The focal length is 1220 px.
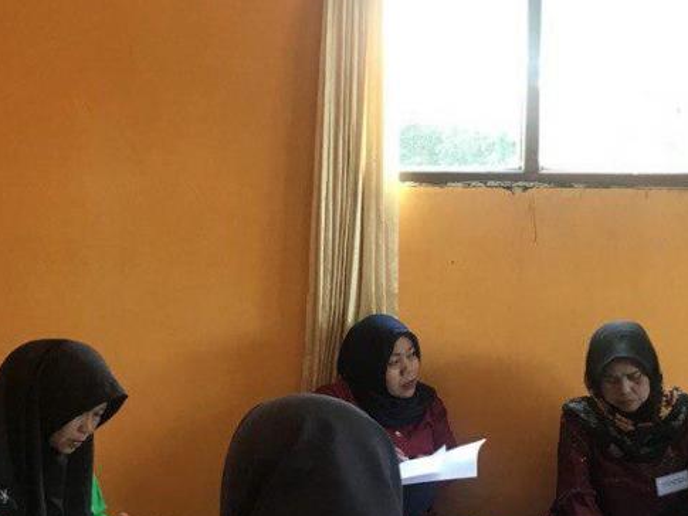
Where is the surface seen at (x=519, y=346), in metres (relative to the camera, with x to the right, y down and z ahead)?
(0.65, 0.33, 4.51)

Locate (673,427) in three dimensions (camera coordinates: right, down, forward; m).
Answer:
(1.11, 0.57, 4.07)

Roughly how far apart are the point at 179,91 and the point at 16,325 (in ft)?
3.41

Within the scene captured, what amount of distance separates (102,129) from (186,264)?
57 centimetres

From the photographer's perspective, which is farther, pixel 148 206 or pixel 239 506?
pixel 148 206

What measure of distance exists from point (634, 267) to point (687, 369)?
42 centimetres

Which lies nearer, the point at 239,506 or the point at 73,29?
the point at 239,506

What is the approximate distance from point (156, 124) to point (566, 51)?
1.52 m

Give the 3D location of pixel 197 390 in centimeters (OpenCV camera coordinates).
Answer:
(-54, 49, 452)

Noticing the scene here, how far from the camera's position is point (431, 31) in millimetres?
4583

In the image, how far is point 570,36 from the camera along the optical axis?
4539 millimetres

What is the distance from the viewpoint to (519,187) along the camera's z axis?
14.8 ft

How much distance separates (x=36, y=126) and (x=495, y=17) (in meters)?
1.72

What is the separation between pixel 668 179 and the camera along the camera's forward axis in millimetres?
4496

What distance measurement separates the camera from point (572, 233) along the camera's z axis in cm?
451

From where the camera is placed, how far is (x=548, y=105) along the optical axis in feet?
14.9

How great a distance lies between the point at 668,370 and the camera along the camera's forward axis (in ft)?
14.6

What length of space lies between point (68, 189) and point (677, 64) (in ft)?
7.48

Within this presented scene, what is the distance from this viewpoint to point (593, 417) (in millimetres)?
4148

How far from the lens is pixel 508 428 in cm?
451

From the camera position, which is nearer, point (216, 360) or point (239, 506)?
point (239, 506)
